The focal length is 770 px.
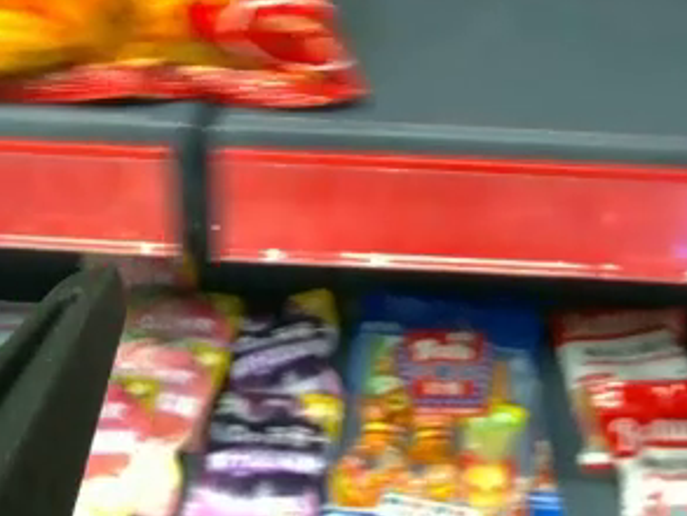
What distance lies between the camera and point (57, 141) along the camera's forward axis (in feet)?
0.904

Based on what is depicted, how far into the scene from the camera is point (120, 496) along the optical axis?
57.4 cm

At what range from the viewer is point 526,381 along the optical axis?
2.018 ft

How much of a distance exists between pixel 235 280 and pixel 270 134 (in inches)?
18.07

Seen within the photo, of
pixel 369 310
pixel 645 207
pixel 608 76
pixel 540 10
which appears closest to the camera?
pixel 645 207

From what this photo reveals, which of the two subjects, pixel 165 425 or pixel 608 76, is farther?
pixel 165 425

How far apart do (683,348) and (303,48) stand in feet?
1.668

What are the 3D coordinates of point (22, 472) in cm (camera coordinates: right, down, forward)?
(-3.7, 2.5, 9.0)

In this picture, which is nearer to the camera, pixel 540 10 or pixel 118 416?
pixel 540 10

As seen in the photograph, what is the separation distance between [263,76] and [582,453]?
1.451 feet

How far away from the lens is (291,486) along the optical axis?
0.571 m

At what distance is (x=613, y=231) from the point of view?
260 millimetres

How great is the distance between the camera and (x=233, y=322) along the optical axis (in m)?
0.683

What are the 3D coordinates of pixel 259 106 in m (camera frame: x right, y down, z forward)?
(-0.029, -0.052, 0.281)

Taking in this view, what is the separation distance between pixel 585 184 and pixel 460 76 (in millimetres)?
65

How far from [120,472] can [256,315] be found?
0.589 ft

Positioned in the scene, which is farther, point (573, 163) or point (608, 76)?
point (608, 76)

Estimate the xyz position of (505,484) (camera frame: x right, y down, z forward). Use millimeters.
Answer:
(120, 167, 555)

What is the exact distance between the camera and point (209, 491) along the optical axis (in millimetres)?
576

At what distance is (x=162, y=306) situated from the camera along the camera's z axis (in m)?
0.696

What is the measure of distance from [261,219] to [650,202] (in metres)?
0.130

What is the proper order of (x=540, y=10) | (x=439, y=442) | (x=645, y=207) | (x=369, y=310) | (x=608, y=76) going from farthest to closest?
(x=369, y=310), (x=439, y=442), (x=540, y=10), (x=608, y=76), (x=645, y=207)

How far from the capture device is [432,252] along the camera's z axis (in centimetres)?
26.8
